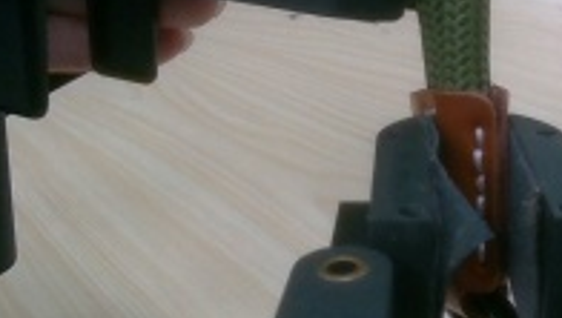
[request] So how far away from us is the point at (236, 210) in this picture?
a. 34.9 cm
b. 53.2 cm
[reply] a
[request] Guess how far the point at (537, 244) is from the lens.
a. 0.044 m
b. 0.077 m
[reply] b
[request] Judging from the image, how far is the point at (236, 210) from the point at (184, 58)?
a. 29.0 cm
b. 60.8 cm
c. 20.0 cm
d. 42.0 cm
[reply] c
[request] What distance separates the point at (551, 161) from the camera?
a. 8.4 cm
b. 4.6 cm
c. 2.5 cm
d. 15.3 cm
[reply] a
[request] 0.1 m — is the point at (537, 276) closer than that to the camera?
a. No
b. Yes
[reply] b
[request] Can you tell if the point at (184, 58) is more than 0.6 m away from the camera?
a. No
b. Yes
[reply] a
